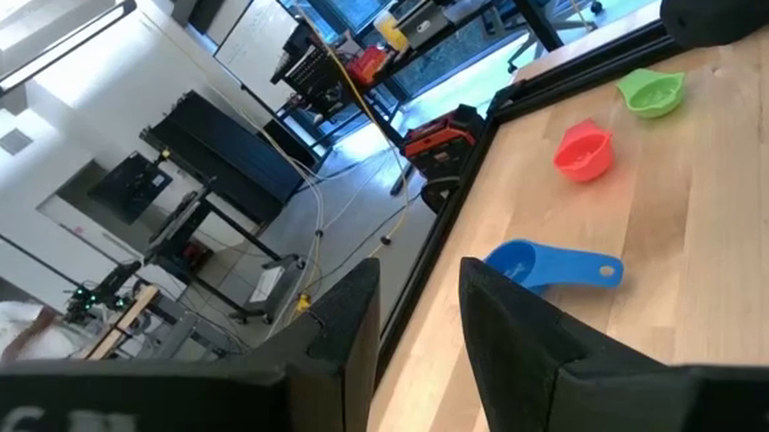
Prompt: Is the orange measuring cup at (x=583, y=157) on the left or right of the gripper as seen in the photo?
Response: Measured against the claw, the orange measuring cup at (x=583, y=157) lies right.

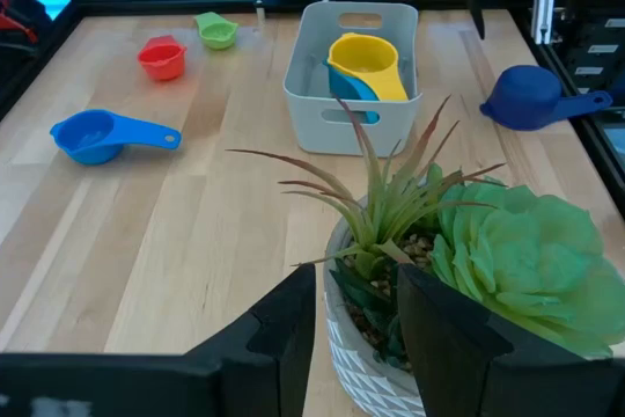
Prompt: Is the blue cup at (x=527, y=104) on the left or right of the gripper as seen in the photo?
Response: Measured against the claw, the blue cup at (x=527, y=104) lies right.

